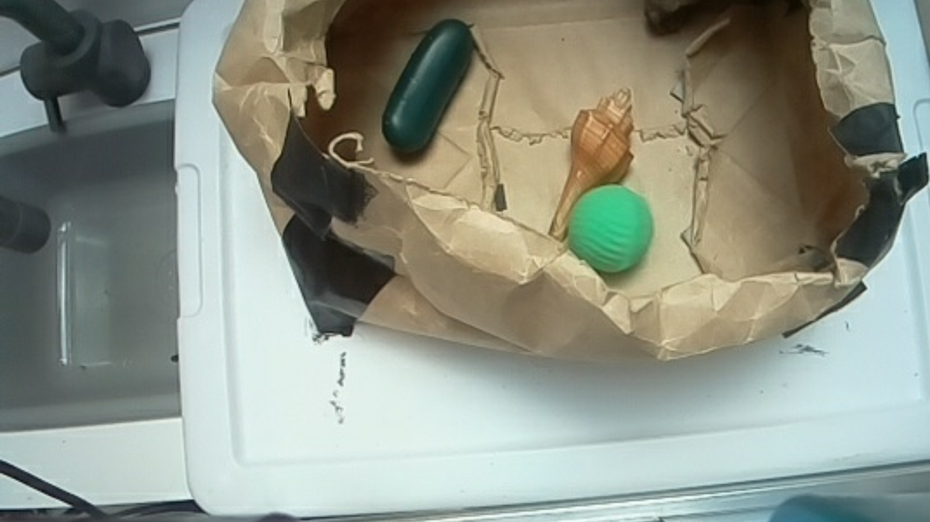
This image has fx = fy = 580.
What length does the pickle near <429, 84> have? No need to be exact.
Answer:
73 mm.
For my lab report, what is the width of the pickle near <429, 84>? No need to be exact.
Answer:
27 mm.
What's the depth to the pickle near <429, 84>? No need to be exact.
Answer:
273 mm.
